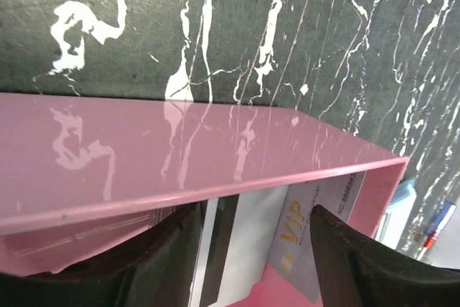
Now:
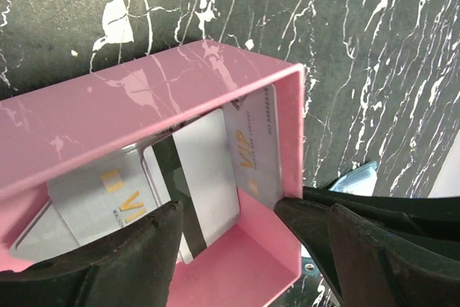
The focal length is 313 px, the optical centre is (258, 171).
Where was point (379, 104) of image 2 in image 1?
[421, 122]
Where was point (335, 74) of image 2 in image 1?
[382, 102]
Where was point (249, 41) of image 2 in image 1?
[304, 86]
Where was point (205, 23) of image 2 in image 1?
[263, 77]
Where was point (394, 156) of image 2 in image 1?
[430, 168]
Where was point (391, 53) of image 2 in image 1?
[436, 70]
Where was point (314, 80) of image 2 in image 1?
[363, 111]
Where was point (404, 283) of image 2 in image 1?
on the gripper
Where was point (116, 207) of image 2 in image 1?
hidden
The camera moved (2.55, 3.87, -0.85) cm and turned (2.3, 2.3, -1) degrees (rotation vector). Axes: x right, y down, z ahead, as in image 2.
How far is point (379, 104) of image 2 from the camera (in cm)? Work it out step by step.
Match in image 1: (421, 122)
Lens distortion: small
With the camera's turn undone = (421, 122) rotated by (-2.3, -2.3, 1) degrees = (405, 138)
Parallax in y = 138 − 104 = 34 px
Pixels from centre = 138 − 171 = -33 px
Depth = (focal length × move down − pixels from centre × move ahead) / parallax = (313 × 3.87 − (-33) × (-0.85)) / 34 = (1211.31 − 28.05) / 34 = 1183.26 / 34 = 34.8 cm
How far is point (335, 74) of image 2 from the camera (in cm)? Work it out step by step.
Match in image 1: (382, 102)
Lens distortion: small
With the camera's turn undone = (382, 102) rotated by (-2.3, -2.3, 1) degrees = (368, 118)
Parallax in y = 118 − 74 = 44 px
Pixels from centre = 118 − 171 = -53 px
Depth = (focal length × move down − pixels from centre × move ahead) / parallax = (313 × 3.87 − (-53) × (-0.85)) / 44 = (1211.31 − 45.05) / 44 = 1166.26 / 44 = 26.5 cm
